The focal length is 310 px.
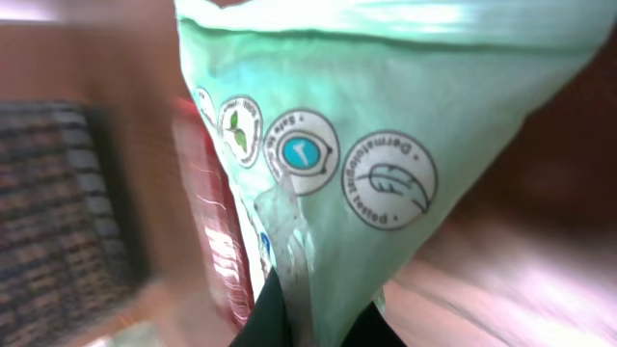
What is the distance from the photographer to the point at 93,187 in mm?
465

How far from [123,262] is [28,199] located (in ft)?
0.524

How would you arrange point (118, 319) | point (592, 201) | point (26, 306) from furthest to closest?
point (118, 319) → point (26, 306) → point (592, 201)

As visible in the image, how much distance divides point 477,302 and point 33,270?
0.537 metres

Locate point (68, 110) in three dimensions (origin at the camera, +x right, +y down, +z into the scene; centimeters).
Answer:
(-34.2, -8.9, 44.7)

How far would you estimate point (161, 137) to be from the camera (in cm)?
34.5

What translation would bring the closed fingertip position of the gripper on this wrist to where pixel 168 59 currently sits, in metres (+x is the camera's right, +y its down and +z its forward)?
(-0.121, -0.134, 0.179)

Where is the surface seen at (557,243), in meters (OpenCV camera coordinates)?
(0.069, 0.020, 0.085)

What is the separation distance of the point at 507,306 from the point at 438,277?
2.3cm

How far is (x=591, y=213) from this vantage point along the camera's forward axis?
0.078 meters

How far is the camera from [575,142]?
0.253ft

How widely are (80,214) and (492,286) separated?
1.730 ft

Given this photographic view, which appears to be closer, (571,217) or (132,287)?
(571,217)

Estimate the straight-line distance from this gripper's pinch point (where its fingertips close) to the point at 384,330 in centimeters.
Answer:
3.4

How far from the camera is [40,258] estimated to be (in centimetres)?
42.4

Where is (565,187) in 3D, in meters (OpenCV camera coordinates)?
(0.068, 0.004, 0.081)

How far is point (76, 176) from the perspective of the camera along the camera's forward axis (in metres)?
0.449

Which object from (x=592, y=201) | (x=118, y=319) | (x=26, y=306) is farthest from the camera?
(x=118, y=319)

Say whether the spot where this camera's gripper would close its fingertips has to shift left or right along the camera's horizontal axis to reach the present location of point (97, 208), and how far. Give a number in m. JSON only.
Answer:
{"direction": "left", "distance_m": 0.314}

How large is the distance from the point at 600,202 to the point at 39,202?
0.556 m

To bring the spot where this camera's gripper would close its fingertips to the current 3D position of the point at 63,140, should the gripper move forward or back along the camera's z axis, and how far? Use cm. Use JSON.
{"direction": "forward", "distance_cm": 34.1}

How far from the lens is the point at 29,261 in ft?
1.365

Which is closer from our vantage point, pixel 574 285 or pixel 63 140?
pixel 574 285

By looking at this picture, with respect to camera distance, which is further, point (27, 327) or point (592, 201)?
point (27, 327)

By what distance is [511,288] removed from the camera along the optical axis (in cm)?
9.7

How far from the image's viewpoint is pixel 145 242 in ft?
1.693

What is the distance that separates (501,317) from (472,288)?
1.2 cm
